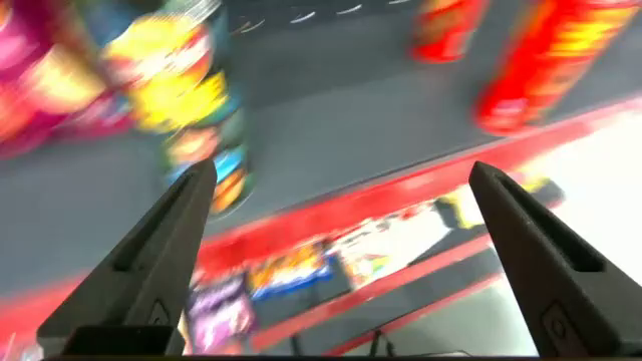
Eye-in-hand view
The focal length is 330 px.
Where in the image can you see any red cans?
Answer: (x=543, y=60)
